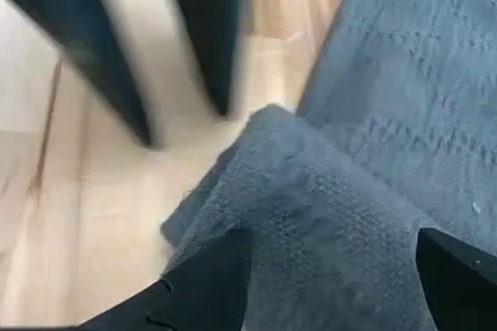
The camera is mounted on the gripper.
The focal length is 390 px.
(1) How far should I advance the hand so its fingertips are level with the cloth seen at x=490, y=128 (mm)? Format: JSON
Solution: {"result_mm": 84}
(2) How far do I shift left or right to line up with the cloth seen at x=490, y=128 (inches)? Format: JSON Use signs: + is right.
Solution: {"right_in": 3.0}
